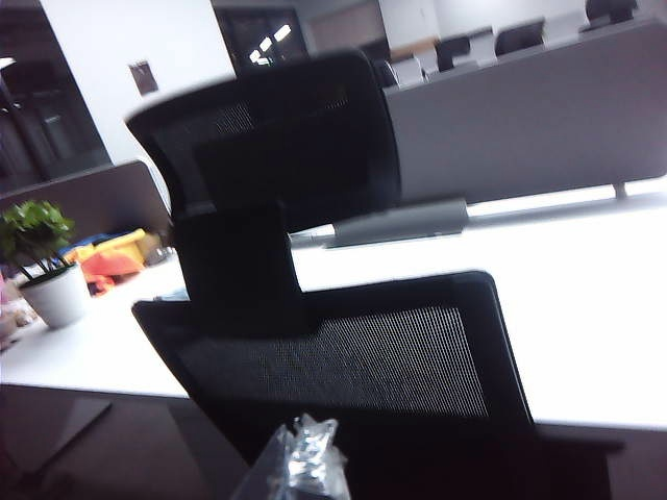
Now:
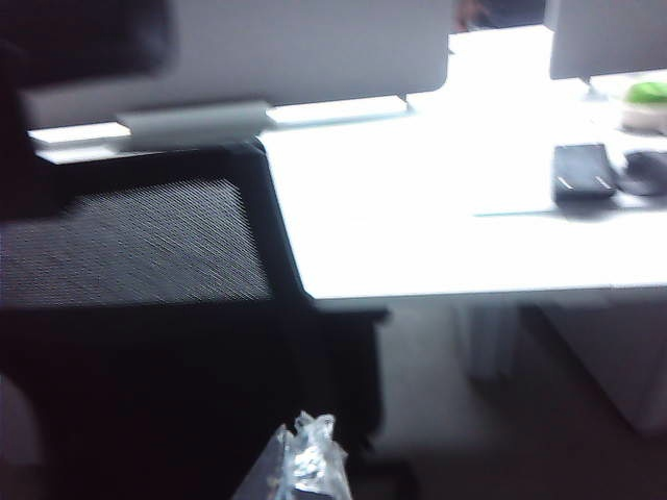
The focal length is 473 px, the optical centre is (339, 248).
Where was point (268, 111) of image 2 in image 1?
[467, 208]
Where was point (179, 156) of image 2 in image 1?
[410, 286]
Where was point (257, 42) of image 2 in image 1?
[458, 146]
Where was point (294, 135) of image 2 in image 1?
[496, 232]
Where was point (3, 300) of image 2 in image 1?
[253, 395]
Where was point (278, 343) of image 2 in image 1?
[495, 465]
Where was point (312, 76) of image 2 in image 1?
[513, 172]
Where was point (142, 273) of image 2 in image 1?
[367, 383]
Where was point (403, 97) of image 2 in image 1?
[620, 185]
